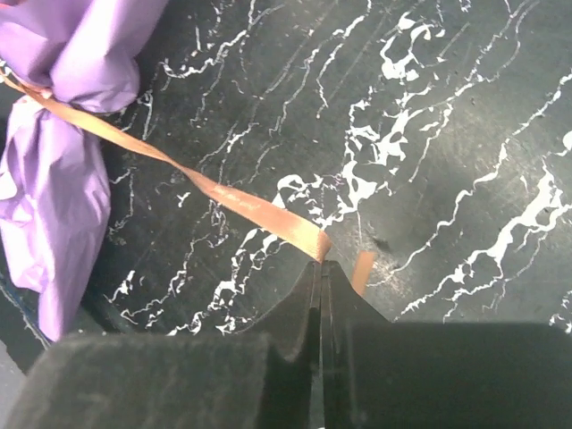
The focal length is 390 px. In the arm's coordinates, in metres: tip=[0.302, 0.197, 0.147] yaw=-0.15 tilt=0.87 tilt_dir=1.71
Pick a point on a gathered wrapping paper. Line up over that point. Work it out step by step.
Gathered wrapping paper: at (67, 42)
Going straight down, the gripper lands at: (382, 235)
Offset right in the image ~ -0.211 m
Offset up in the image ~ 0.138 m
Image right, in the arm's axes = (cos(yaw), sin(yaw)) = (cos(-0.15), sin(-0.15)) = (0.989, -0.149)
Image up, in the arm's axes = (-sin(yaw), cos(yaw)) = (0.149, 0.989)
Move = offset right * image right + offset up * image up = -0.211 * (0.989, -0.149) + 0.138 * (0.149, 0.989) = (-0.188, 0.168) m
New position = tip + move = (0.302, 0.197) + (-0.188, 0.168) = (0.114, 0.365) m
Length of the move = sqrt((-0.188)**2 + 0.168**2) = 0.252 m
Lined up before the move (within 0.02 m)? 0.252 >= 0.02, so no
